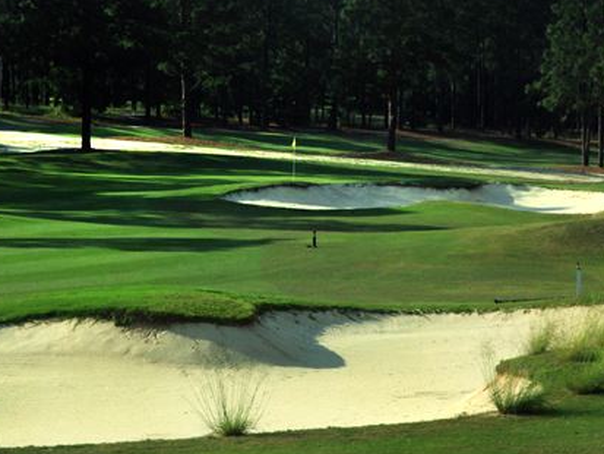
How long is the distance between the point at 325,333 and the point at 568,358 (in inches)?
261

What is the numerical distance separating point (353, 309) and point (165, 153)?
51696mm

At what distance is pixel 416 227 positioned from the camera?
42490mm

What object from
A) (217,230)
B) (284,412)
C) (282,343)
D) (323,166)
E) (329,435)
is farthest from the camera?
(323,166)

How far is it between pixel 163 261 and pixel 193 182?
2569cm

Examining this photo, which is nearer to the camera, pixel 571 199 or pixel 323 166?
pixel 571 199

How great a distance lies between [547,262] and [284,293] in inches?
297

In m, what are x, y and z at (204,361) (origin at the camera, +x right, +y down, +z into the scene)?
(-1.56, 2.12, 21.22)

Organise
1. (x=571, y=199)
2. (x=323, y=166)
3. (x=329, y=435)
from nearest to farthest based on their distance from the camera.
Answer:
(x=329, y=435) < (x=571, y=199) < (x=323, y=166)

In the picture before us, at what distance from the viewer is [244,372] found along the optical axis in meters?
20.9

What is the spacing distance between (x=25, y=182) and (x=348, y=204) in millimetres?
15144

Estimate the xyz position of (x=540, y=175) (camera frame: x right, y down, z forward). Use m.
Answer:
(13.61, -2.98, 76.73)

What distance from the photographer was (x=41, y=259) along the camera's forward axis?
33.2 m

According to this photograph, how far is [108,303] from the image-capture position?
22726 millimetres

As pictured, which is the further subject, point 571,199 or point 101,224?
point 571,199

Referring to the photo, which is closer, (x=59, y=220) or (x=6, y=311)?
(x=6, y=311)

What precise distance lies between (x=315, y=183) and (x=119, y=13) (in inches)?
1008

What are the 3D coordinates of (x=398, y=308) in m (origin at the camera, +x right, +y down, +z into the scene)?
(1.80, 1.52, 25.08)

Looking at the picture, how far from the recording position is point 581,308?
23.9 meters

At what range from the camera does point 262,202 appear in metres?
51.7

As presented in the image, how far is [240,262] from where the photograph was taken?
3272 cm

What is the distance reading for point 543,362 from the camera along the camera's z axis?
692 inches

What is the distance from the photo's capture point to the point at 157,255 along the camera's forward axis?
34.4m
